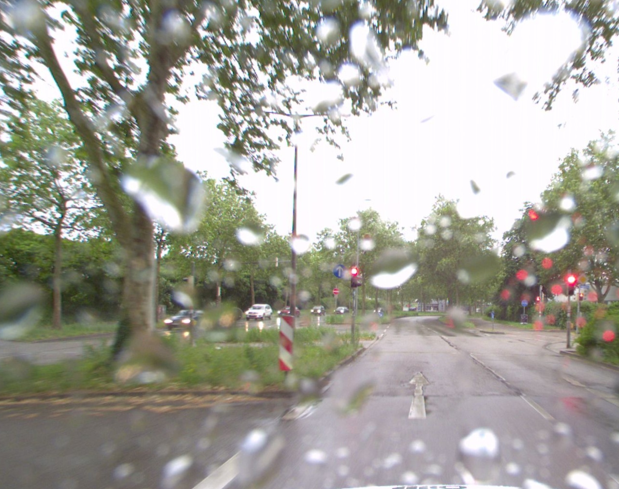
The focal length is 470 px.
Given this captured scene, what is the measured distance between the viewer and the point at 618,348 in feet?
38.5

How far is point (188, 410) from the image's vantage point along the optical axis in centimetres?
755

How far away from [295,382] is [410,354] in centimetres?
718

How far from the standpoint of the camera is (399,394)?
7.80 m

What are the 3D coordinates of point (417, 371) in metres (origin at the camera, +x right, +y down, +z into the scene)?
(2.59, 2.98, 10.68)

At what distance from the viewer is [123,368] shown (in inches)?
406

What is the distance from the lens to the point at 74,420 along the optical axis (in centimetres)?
736

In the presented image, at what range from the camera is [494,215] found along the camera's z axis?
172 feet

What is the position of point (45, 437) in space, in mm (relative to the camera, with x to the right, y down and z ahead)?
(-3138, 2387, 6467)

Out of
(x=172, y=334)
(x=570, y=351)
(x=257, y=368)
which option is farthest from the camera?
(x=172, y=334)

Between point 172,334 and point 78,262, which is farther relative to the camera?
point 78,262

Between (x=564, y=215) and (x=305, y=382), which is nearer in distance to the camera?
(x=305, y=382)

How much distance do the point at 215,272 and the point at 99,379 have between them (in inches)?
1766

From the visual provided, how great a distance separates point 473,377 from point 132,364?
709cm

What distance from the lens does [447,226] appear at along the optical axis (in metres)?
49.7

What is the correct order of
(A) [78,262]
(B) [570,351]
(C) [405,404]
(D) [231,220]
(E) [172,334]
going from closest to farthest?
1. (C) [405,404]
2. (B) [570,351]
3. (E) [172,334]
4. (A) [78,262]
5. (D) [231,220]

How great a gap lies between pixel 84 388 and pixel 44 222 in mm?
21416

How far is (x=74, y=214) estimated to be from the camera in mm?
30491

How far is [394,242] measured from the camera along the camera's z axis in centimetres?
5450

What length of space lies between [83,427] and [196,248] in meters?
40.0

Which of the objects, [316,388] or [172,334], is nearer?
[316,388]

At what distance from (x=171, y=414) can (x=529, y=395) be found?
572 centimetres

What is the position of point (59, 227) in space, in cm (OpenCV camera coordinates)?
(-1256, -63, 2904)
